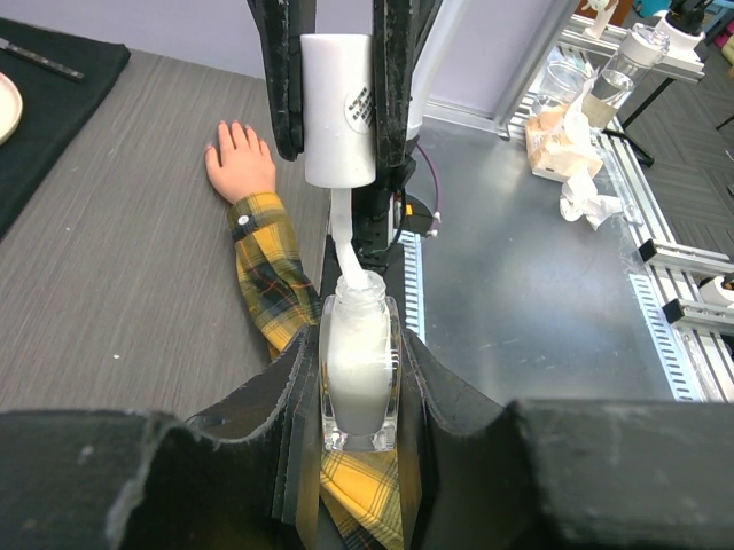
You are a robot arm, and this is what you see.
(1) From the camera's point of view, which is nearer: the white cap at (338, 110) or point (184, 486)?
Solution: Point (184, 486).
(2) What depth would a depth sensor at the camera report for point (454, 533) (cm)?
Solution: Approximately 6.1 cm.
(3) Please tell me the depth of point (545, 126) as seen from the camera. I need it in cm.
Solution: Approximately 79.4 cm.
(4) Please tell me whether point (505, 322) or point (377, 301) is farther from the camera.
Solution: Point (505, 322).
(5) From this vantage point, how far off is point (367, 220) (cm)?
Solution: Approximately 59.5 cm.
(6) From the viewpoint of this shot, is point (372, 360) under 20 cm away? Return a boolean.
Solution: True
